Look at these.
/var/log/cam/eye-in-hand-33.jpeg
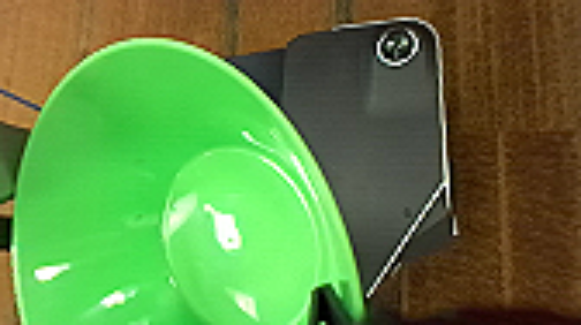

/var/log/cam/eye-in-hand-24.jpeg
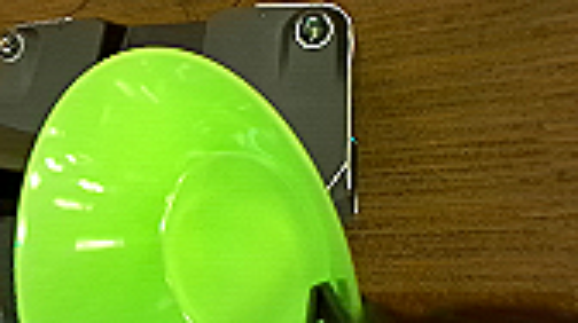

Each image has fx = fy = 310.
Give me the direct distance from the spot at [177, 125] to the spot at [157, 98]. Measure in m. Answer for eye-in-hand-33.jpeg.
0.018 metres
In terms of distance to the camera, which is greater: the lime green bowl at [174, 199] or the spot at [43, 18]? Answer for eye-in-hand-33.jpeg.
The spot at [43, 18]
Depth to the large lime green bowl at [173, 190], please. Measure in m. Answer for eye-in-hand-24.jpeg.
0.183 metres
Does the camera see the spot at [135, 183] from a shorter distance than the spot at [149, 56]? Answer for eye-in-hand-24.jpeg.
No
